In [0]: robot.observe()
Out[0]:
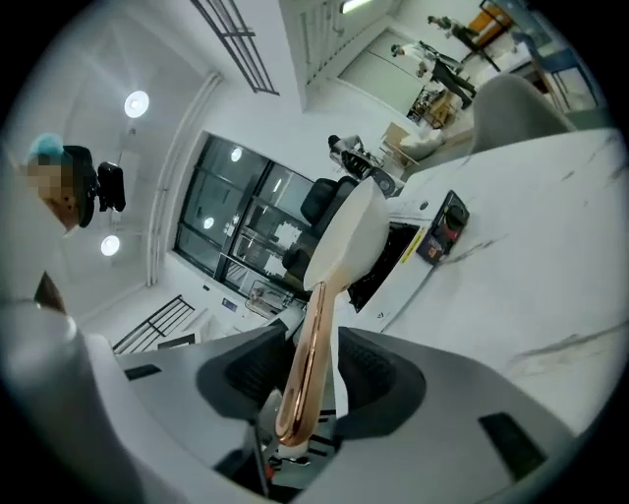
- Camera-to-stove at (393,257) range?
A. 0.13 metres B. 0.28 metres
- B
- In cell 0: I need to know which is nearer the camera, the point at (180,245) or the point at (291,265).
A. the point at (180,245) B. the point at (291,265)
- B
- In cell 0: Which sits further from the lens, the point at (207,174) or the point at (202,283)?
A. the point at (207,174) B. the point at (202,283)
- B
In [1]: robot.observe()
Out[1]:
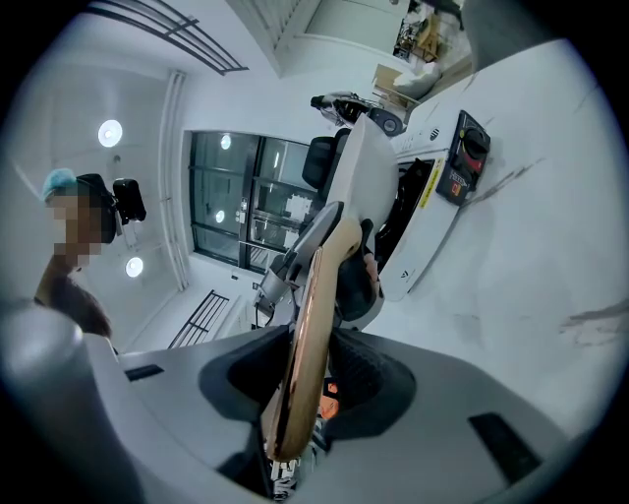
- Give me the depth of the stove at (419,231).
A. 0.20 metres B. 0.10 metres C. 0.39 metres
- A
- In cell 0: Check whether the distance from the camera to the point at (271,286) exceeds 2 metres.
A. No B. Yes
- B
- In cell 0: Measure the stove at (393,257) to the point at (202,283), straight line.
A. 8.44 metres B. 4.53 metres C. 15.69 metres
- B
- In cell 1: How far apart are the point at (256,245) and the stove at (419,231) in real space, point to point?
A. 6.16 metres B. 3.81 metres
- B
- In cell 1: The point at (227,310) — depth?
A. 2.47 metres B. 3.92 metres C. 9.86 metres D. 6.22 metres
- B
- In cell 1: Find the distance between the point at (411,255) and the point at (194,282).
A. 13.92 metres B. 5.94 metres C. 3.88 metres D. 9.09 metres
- B
